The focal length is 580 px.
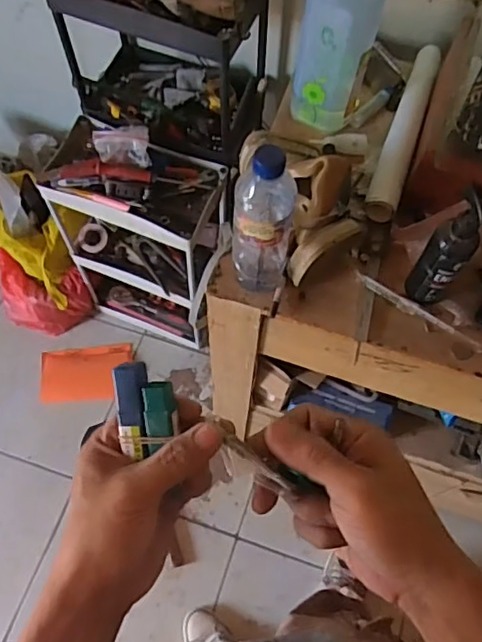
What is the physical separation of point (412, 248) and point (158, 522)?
0.527 metres

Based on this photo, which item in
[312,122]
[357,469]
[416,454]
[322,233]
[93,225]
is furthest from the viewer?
[93,225]

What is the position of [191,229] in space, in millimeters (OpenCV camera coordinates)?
(-91, -170, 1060)

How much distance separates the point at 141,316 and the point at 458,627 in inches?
48.65

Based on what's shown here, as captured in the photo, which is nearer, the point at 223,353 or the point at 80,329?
the point at 223,353

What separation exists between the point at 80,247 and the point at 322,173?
0.738 metres

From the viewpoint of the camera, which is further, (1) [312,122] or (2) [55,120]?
(2) [55,120]

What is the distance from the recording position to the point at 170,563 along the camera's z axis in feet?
4.307

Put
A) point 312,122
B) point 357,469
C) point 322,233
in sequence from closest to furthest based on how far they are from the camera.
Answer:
point 357,469 < point 322,233 < point 312,122

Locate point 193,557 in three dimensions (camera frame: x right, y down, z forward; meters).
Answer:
(-0.107, 0.535, 1.305)

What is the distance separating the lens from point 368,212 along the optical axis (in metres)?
0.768

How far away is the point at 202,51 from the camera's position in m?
0.941

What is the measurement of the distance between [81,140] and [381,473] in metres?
0.953

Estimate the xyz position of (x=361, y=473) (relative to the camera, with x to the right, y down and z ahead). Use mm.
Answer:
(69, 88, 332)

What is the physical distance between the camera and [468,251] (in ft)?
2.074

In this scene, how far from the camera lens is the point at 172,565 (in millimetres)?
1297

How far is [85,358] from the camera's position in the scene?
147.3cm

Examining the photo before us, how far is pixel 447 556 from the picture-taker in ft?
1.051

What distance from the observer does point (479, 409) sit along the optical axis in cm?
80.2

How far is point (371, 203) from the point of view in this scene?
761mm

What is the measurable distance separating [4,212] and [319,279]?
834mm

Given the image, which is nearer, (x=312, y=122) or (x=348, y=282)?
(x=348, y=282)

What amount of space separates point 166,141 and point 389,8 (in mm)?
436
